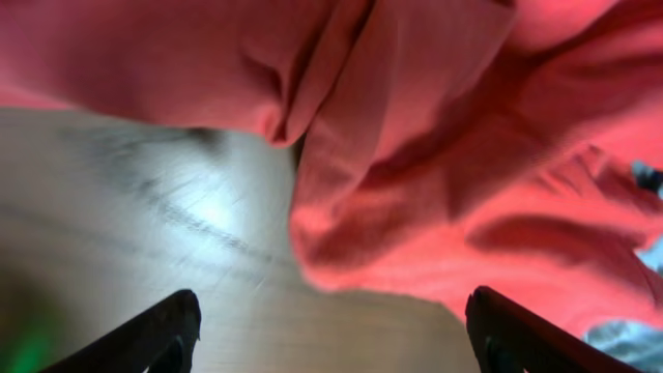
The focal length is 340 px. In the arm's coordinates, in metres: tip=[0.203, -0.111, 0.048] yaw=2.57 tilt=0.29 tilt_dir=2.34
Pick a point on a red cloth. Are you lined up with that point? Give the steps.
Red cloth: at (474, 105)
Spot straight below the gripper: (298, 213)
Gap right in the picture ≈ 0.076 m
Gap up in the picture ≈ 0.038 m
Picture right, in the arm's axes = (cos(yaw), sin(yaw)) = (cos(2.57), sin(2.57)) = (-0.841, 0.541)
Picture up, in the arm's axes = (-sin(yaw), cos(yaw)) = (-0.541, -0.841)
Move = gap right × picture right + gap up × picture up = 0.076 × (-0.841, 0.541) + 0.038 × (-0.541, -0.841) = (-0.084, 0.009) m
New position = tip + move = (0.203, -0.111) + (-0.084, 0.009) = (0.119, -0.102) m
Distance to move = √((-0.084)² + 0.009²) = 0.084 m
Lined up (within 0.02 m)? 0.084 ≥ 0.02, so no
